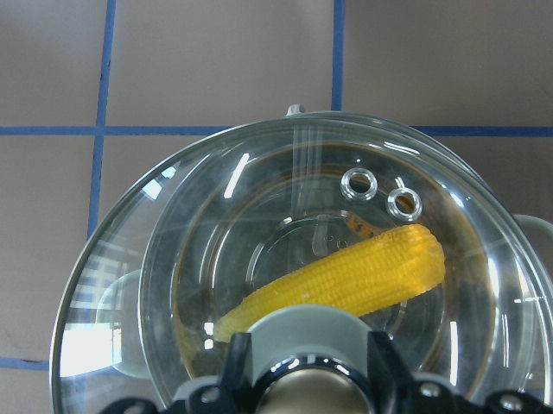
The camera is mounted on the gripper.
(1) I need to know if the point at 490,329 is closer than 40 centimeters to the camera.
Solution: Yes.
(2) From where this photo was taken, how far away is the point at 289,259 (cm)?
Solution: 29.6
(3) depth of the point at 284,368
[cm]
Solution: 13.5
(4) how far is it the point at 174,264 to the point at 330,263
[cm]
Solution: 10.0
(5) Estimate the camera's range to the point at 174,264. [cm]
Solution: 23.6
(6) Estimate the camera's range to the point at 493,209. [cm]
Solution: 19.3
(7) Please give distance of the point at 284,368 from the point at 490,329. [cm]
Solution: 13.1
